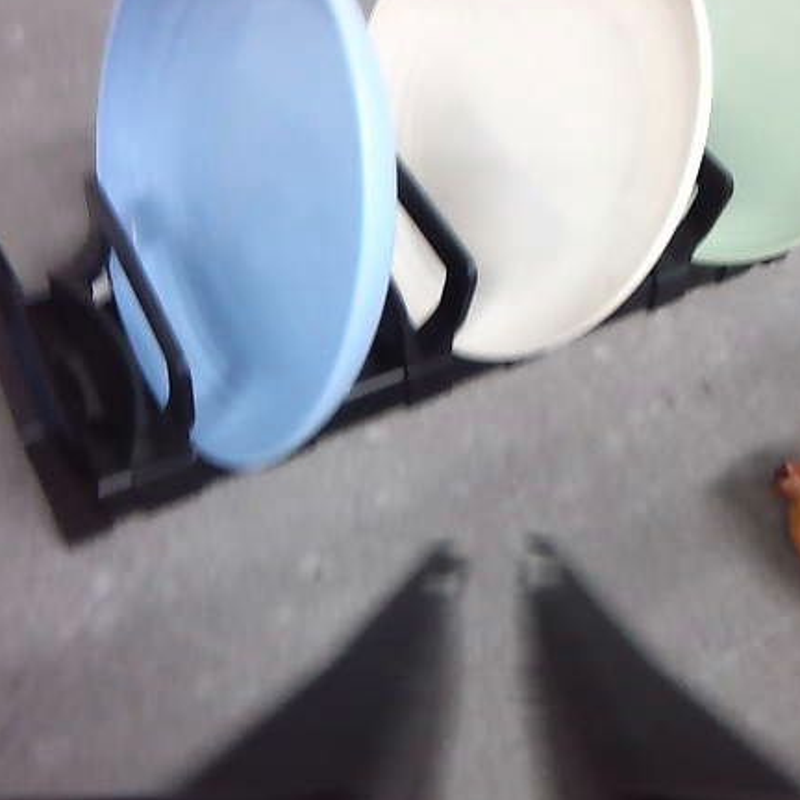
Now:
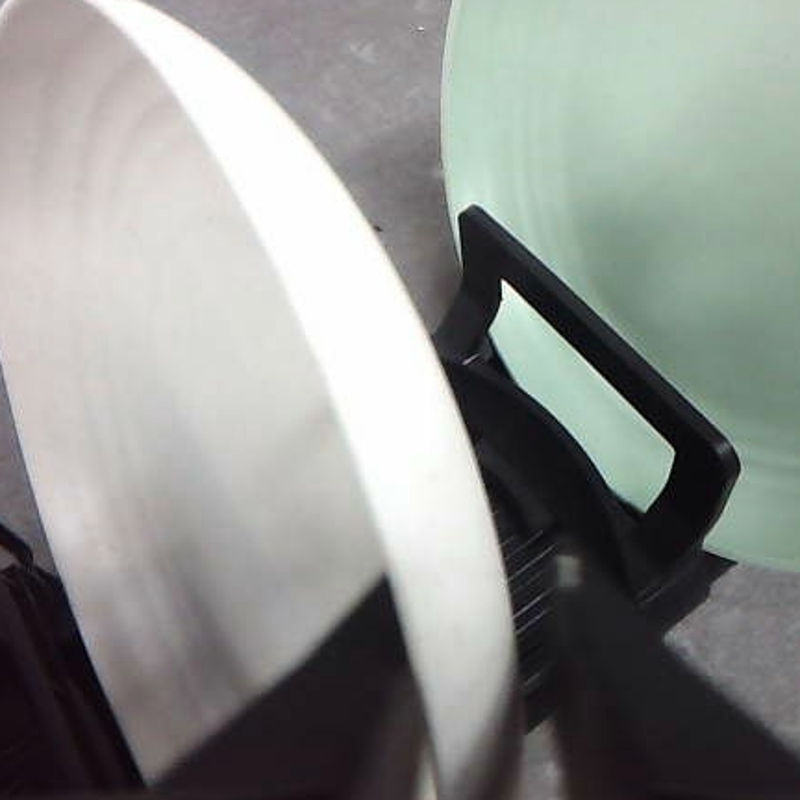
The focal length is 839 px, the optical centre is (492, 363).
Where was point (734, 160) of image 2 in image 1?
[743, 69]
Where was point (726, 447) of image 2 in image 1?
[727, 181]
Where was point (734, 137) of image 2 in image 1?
[745, 57]
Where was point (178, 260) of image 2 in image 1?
[520, 15]
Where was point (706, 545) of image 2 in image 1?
[693, 256]
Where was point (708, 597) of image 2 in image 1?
[678, 303]
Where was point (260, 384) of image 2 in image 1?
[562, 70]
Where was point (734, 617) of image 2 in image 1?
[691, 313]
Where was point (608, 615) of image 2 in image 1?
on the gripper
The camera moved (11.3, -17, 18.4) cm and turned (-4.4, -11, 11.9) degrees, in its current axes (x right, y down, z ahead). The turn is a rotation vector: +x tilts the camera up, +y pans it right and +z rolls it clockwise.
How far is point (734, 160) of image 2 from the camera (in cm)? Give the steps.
Match in image 1: (743, 69)
Lens distortion: small
Corrected for the turn = (743, 69) rotated by (4.4, 11, -11.9) degrees = (860, -100)
Shift in y = -100 - 160 = -260 px
Pixels from centre = -100 - 363 = -463 px
Depth = (focal length * move down - pixels from centre * move ahead) / shift = (839 * (-17) - (-463) * 18.4) / (-260) = (-14263 - (-8519.2)) / (-260) = -5743.8 / (-260) = 22.1 cm
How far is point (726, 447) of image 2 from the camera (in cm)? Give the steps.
Match in image 1: (727, 181)
Lens distortion: small
Corrected for the turn = (727, 181) rotated by (4.4, 11, -11.9) degrees = (864, 29)
Shift in y = 29 - 447 = -418 px
Pixels from centre = 29 - 363 = -334 px
Depth = (focal length * move down - pixels from centre * move ahead) / shift = (839 * (-17) - (-334) * 18.4) / (-418) = (-14263 - (-6145.6)) / (-418) = -8117.4 / (-418) = 19.4 cm
